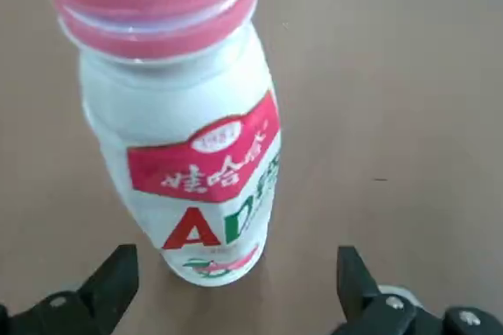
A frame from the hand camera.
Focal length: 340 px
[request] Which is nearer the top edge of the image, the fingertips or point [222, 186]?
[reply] Point [222, 186].
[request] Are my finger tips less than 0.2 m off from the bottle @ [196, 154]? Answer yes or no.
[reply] Yes.
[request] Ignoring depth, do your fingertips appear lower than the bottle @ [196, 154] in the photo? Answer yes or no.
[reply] Yes.
